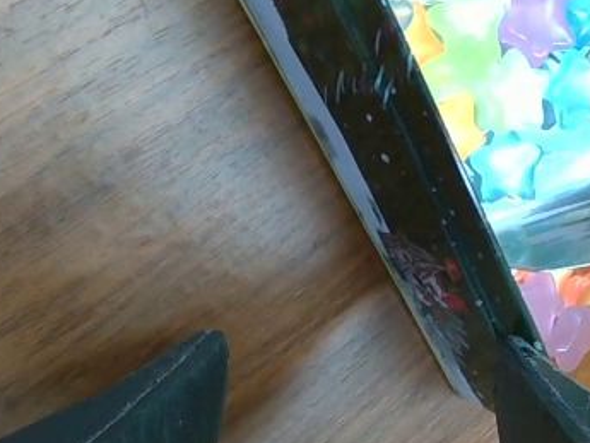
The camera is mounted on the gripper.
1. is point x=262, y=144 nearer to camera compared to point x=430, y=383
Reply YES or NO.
YES
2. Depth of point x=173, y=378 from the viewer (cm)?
12
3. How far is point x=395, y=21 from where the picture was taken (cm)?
11
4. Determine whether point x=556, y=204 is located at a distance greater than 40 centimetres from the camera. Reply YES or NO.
NO
